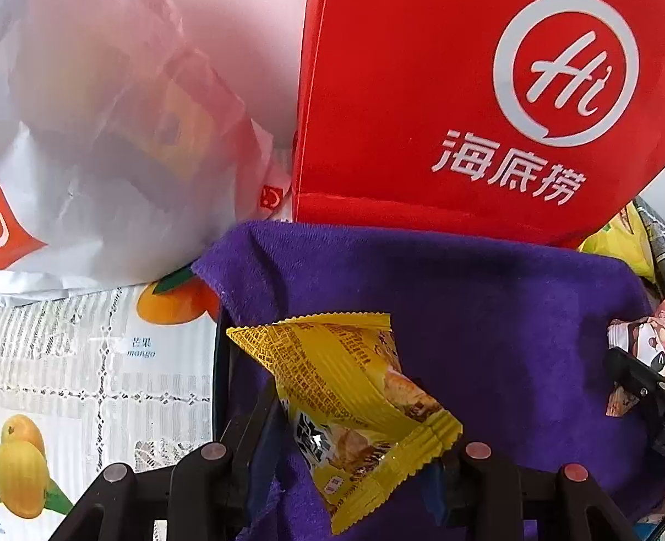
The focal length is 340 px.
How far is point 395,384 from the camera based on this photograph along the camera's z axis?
0.086 meters

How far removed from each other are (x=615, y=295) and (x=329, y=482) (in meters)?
0.289

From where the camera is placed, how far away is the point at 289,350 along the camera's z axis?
0.109 meters

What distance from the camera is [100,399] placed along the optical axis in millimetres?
142

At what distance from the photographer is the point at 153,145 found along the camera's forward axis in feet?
0.381

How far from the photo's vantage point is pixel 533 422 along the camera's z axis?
0.555ft

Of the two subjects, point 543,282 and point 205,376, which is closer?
point 205,376

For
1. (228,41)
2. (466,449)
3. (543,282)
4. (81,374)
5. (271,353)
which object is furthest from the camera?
(543,282)

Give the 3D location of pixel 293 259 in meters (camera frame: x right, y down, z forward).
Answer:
(-0.021, -0.006, 0.183)

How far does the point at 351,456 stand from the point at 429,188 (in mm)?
137

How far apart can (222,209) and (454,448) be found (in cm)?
15.6

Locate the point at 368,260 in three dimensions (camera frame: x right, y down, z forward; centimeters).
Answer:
(2.0, -0.6, 19.2)

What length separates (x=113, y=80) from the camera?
86mm

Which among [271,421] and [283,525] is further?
[283,525]

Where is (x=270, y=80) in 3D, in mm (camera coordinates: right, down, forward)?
(-46, -140, 217)

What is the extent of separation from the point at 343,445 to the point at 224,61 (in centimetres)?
24.4

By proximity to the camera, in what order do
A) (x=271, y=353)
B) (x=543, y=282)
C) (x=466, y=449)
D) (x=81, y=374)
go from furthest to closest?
(x=543, y=282) → (x=81, y=374) → (x=271, y=353) → (x=466, y=449)

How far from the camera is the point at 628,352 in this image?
0.449 ft

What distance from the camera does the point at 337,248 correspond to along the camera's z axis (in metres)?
0.184

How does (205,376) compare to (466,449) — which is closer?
(466,449)

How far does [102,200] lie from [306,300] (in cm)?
12.0

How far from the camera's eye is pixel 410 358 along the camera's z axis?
0.596ft
